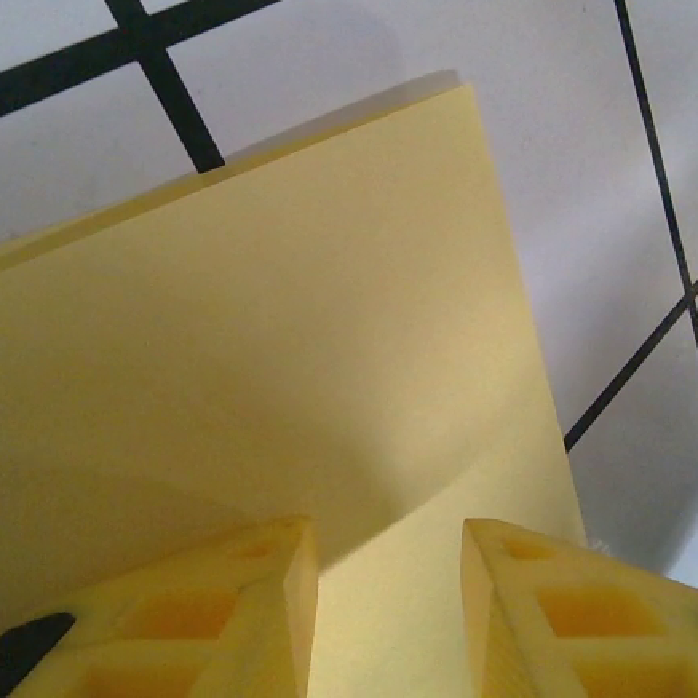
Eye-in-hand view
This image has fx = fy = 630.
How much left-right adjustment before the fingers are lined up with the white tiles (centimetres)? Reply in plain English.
About 0.6cm to the left.
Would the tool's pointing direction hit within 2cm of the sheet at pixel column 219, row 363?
no
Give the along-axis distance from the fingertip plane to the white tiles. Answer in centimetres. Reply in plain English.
Roughly 3.2cm.
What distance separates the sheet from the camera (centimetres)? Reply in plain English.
Looks like 8.2cm.
